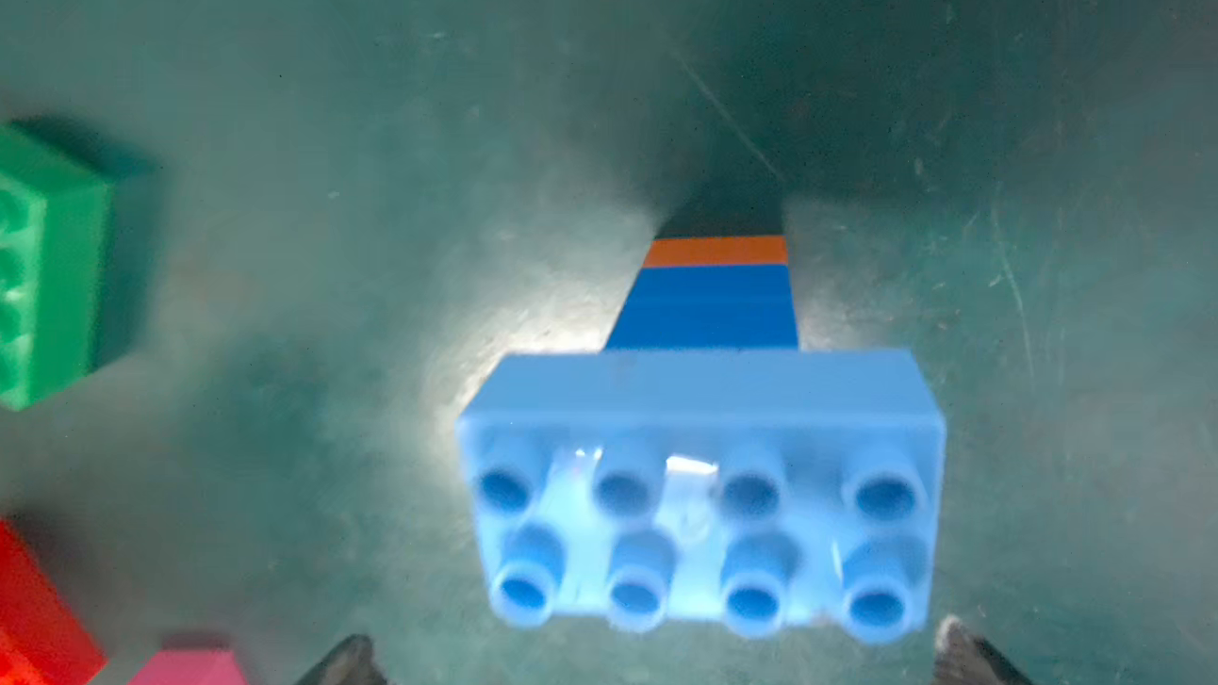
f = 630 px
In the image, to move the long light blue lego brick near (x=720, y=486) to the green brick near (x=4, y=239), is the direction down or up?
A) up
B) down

A

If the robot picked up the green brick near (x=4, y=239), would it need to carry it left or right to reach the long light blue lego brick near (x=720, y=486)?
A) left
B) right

B

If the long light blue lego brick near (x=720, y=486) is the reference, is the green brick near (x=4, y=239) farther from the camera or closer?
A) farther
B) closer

A

